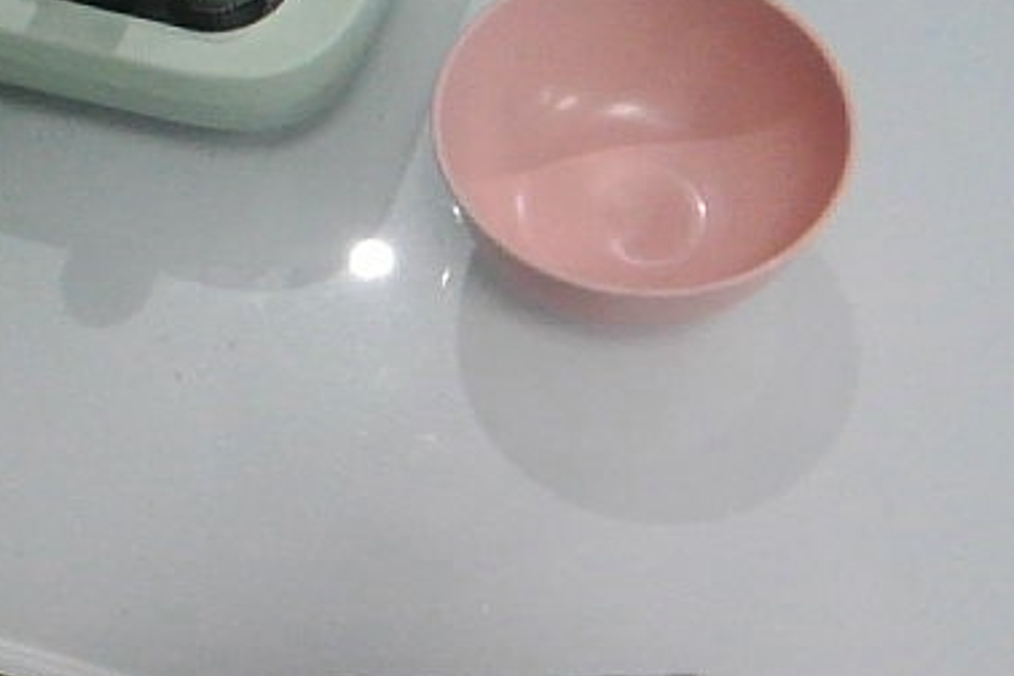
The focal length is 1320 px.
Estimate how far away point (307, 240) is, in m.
0.47
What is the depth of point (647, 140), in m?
0.47
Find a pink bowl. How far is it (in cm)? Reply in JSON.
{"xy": [642, 124], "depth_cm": 47.1}
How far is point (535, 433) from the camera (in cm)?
43.5
